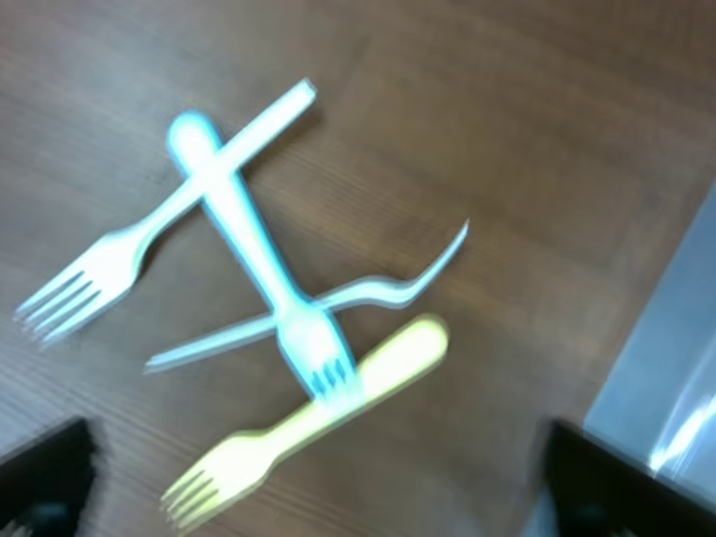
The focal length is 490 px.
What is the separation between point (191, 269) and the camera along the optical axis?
238mm

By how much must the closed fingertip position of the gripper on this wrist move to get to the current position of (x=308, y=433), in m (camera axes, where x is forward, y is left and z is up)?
(0.148, 0.017, -0.049)

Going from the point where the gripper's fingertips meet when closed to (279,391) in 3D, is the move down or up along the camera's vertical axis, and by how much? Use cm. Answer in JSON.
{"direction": "down", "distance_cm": 2.9}

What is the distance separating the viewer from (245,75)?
0.786ft

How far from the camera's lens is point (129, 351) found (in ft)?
0.77

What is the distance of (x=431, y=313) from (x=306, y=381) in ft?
0.24

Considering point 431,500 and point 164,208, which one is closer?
point 164,208

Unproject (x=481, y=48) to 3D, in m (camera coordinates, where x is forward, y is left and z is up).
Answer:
(0.253, -0.063, 0.113)

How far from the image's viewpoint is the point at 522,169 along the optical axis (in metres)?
0.26

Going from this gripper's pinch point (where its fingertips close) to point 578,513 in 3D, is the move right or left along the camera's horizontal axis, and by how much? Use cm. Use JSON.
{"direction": "right", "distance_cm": 4.5}

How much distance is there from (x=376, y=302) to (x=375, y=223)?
4.0 cm

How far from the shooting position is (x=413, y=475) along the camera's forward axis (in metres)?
0.25

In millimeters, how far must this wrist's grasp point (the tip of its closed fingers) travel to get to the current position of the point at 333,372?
143

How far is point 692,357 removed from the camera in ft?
0.89

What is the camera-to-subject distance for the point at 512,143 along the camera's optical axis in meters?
0.26

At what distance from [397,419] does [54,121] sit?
22.9cm

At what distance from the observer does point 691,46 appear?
0.876ft

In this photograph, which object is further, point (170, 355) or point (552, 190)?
point (552, 190)

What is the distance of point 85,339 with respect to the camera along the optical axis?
23.2cm

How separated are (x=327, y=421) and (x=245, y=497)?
0.06 metres

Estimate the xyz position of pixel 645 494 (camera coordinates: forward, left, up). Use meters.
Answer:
(0.069, -0.039, -0.031)

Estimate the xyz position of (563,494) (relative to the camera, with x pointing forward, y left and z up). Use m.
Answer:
(0.085, -0.035, -0.039)

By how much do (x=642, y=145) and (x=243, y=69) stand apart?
21.1cm

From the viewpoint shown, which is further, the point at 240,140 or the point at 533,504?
the point at 533,504

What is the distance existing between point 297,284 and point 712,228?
8.76 inches
